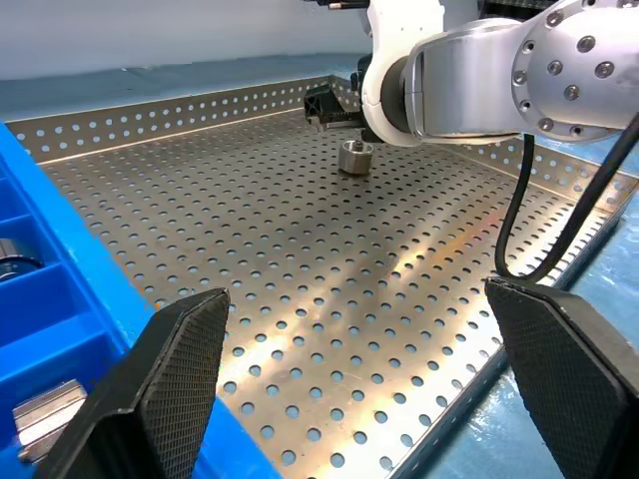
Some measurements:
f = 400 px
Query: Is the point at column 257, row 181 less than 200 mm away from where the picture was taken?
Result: no
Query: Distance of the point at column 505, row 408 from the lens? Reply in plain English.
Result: The depth is 193 mm.
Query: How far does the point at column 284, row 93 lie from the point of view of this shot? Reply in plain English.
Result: About 513 mm from the camera.
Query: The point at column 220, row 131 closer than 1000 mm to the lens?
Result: yes
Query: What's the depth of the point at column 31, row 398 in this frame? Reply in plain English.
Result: Its depth is about 148 mm.
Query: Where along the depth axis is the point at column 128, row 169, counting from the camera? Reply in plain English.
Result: Roughly 346 mm.
